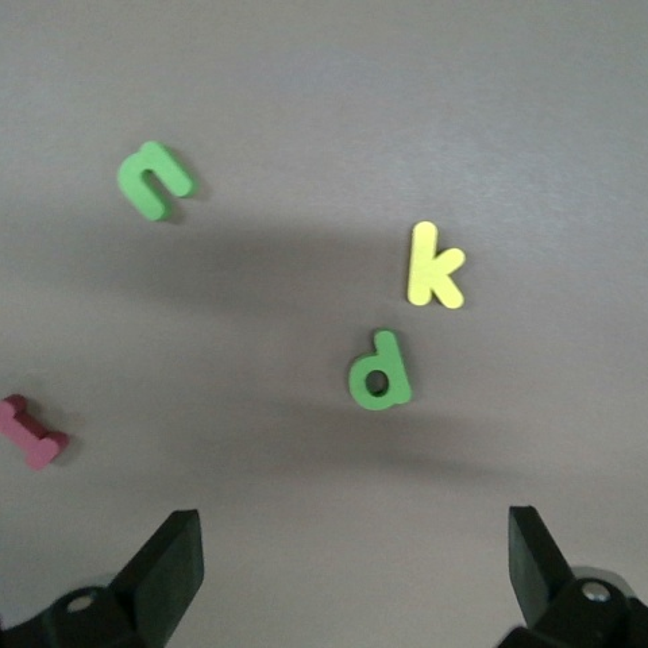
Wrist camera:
Q1. so is the green N-shaped letter near (x=154, y=158) left of the tool tip or what
Format: JSON
A1. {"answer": true}

Q2. Tell me whether the jaws would still fall short of the green N-shaped letter near (x=154, y=158) once pushed 70 millimeters along their axis. Format: JSON
A2. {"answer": false}

Q3. Looking at the wrist feed, should the fingers be moved up or down to point at the green N-shaped letter near (x=154, y=158)? Format: JSON
A3. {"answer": "up"}

